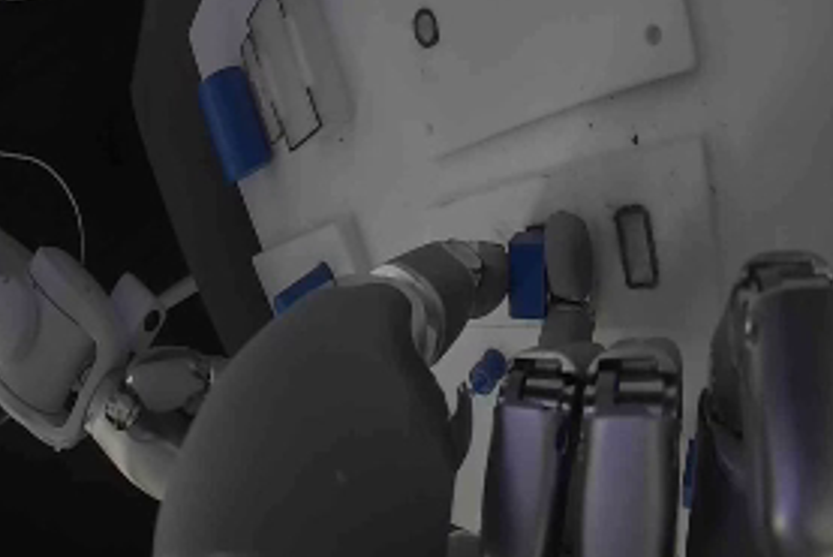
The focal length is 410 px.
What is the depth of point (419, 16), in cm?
13.5
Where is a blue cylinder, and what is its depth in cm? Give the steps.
Pixel: (230, 106)
Endpoints: (218, 73), (250, 174)
Span in pixels = √((250 − 218)² + (174 − 73)²) = 106 px
Physical span ≈ 5.7 cm
Depth = focal length × physical span ÷ span in pixels = 410 × 5.7 ÷ 106 = 22.0 cm
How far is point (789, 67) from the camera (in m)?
0.081
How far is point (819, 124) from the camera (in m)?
0.081
